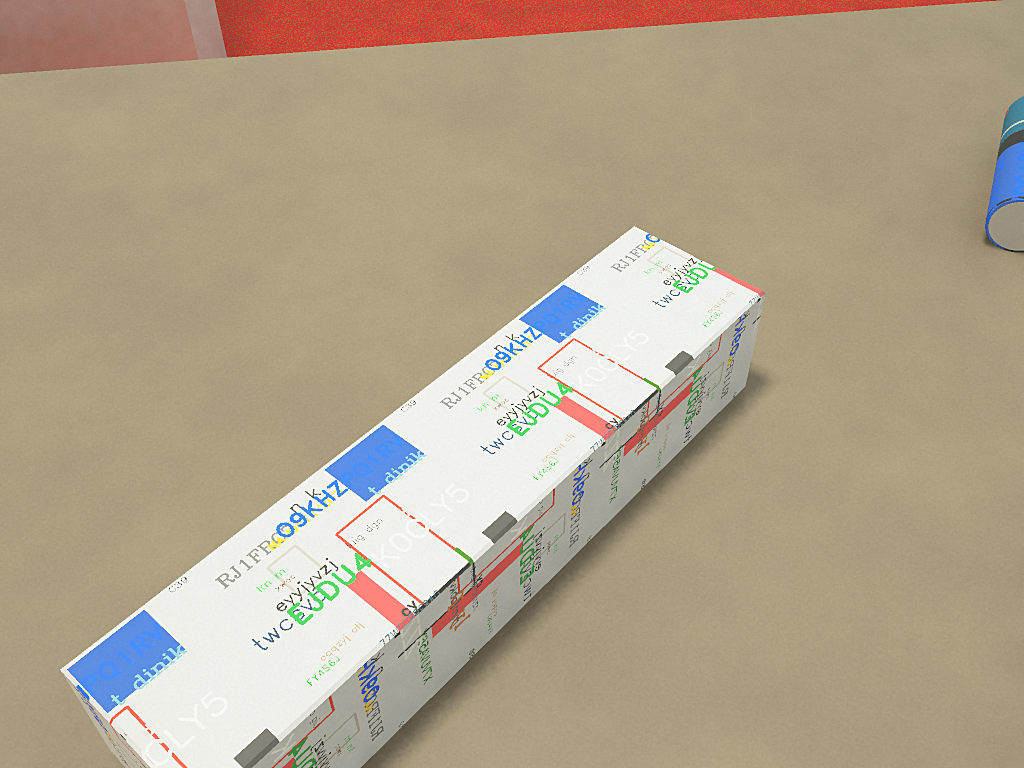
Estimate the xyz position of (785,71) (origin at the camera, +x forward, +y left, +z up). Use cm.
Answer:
(43.6, -11.2, 12.8)

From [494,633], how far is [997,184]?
233mm

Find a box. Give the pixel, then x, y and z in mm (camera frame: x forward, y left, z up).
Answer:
[426, 527], at (231, 19, -31)

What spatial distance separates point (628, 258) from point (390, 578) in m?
0.119

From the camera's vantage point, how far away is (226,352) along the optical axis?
0.323 metres

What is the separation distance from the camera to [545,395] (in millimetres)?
258

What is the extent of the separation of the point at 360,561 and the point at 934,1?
2.531m

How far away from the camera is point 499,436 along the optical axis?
0.249m

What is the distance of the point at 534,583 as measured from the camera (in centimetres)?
25.8

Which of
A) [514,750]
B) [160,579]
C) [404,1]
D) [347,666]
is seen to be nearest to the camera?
[347,666]

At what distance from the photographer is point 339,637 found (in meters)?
0.212

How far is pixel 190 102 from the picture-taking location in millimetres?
423

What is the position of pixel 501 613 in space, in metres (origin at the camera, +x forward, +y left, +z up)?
(0.251, 0.002, -0.054)

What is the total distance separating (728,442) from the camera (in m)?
0.297

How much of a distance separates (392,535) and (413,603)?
0.059ft

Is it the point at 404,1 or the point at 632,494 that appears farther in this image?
the point at 404,1

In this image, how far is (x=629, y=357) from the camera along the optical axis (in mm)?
267

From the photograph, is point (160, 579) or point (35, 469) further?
point (35, 469)
